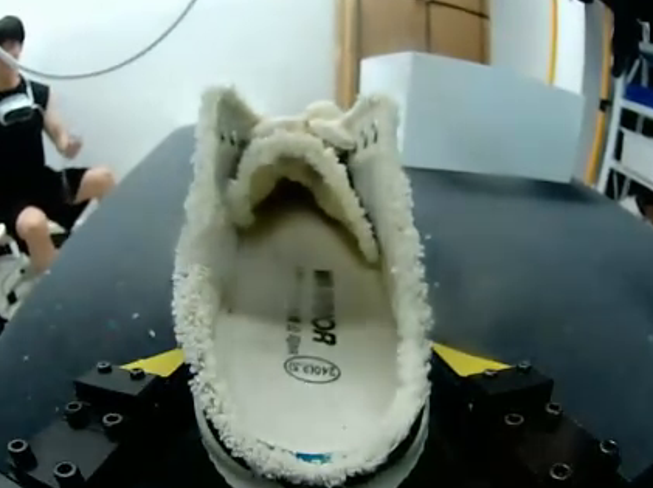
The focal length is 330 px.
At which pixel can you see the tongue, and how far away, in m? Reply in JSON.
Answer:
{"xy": [286, 161], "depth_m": 0.130}

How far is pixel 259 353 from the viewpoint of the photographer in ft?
0.322

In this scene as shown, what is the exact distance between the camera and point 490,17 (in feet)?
4.193

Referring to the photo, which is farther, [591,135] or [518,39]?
[591,135]

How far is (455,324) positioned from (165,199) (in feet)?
0.876

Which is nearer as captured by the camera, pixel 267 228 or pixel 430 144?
pixel 267 228

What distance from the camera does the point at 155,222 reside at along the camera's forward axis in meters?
0.241

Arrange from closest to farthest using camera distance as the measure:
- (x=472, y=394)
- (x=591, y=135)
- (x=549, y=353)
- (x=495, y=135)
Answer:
1. (x=472, y=394)
2. (x=549, y=353)
3. (x=495, y=135)
4. (x=591, y=135)

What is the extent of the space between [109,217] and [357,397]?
0.269 metres

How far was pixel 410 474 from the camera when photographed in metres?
0.088

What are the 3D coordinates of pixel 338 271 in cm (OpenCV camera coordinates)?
(0.5, 1.2, 13.8)

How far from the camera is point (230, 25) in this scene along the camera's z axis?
4.055ft

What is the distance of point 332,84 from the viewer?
56.67 inches

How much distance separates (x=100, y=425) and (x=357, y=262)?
11.4 centimetres

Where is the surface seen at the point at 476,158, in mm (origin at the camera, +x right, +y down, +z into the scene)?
(195, -109, 383)

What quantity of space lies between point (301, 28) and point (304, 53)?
0.127 m

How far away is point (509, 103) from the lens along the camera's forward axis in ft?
1.128

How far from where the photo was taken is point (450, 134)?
36.7 centimetres
